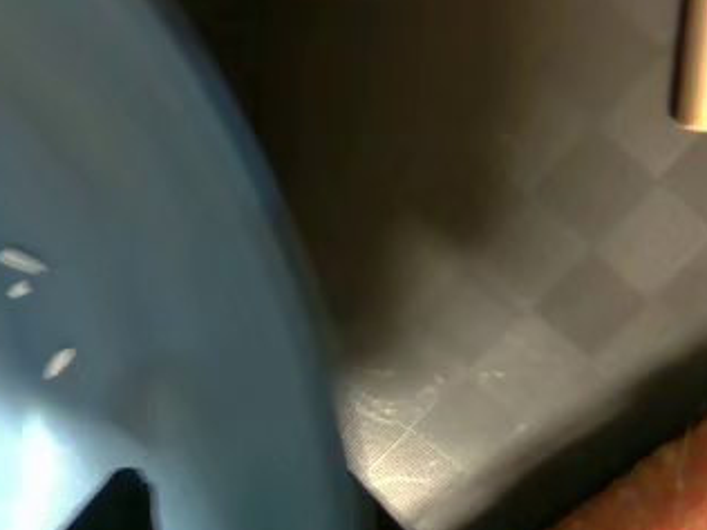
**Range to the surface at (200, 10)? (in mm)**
The camera is 94mm from the surface at (200, 10).

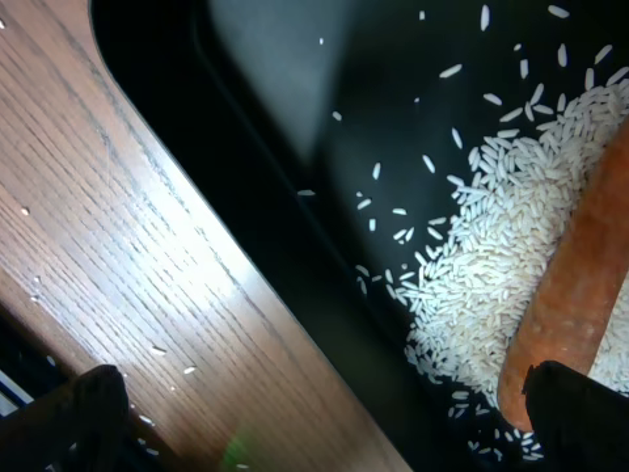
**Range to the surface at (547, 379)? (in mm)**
The camera is 86mm from the surface at (547, 379).

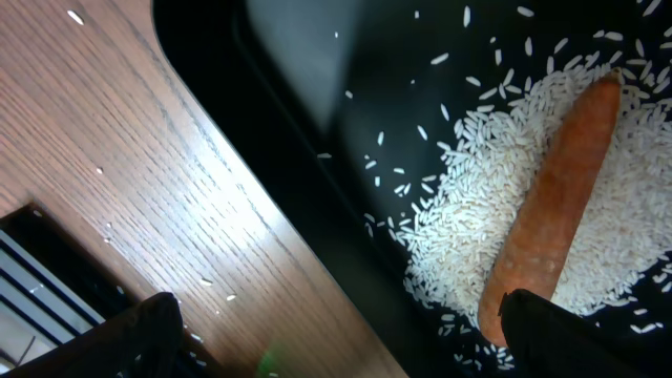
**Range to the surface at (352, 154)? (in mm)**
The camera is 158mm from the surface at (352, 154).

